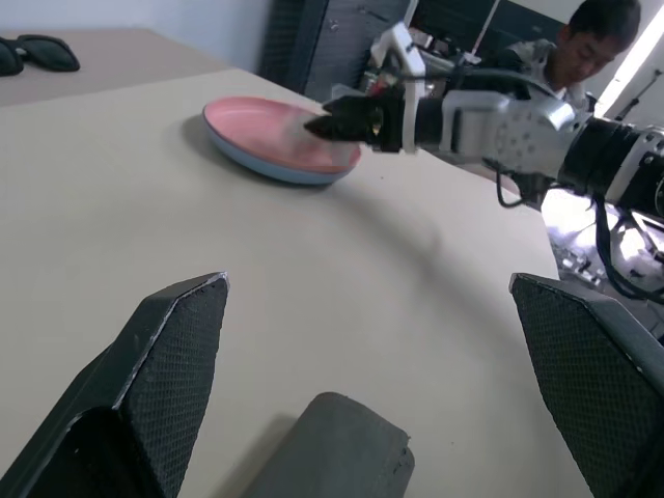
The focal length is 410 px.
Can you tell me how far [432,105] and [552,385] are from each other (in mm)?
349

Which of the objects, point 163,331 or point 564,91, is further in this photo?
point 564,91

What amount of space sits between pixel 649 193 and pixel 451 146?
16.3cm

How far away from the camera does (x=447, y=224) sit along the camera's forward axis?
49.6cm

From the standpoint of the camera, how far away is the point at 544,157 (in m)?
0.347

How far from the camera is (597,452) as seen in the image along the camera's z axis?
0.225 ft

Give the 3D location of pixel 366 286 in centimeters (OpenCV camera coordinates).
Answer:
(2.9, 3.0, 34.9)

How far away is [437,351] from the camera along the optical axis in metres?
0.313

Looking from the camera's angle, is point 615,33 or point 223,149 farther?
point 615,33

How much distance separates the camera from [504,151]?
365 mm

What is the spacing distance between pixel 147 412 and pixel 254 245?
287mm

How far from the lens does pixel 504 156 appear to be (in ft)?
1.202

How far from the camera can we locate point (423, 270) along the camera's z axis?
0.398 metres

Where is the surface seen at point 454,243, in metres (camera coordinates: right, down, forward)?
(0.139, -0.009, 0.464)

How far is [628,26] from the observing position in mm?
958

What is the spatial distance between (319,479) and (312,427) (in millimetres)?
25

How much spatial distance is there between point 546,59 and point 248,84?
2.960ft

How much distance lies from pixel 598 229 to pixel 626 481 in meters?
0.348

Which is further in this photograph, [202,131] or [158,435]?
[202,131]

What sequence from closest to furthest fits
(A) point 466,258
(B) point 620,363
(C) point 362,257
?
(B) point 620,363 → (C) point 362,257 → (A) point 466,258

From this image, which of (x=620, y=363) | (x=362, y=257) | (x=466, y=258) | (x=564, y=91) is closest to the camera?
(x=620, y=363)

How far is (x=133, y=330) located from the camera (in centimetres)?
6.8

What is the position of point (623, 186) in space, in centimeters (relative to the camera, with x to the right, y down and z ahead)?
(23.0, -5.2, 31.9)
